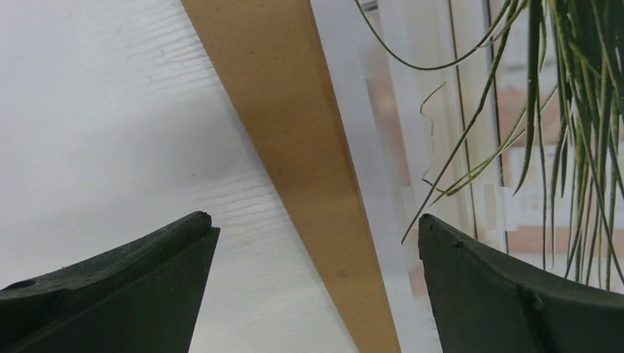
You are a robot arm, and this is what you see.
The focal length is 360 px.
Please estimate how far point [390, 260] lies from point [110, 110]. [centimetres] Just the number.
17.2
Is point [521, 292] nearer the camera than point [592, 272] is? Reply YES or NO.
YES.
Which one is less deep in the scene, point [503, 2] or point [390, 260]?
point [503, 2]
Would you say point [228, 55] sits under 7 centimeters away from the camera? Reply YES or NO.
NO.
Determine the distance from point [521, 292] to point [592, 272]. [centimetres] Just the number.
20.5
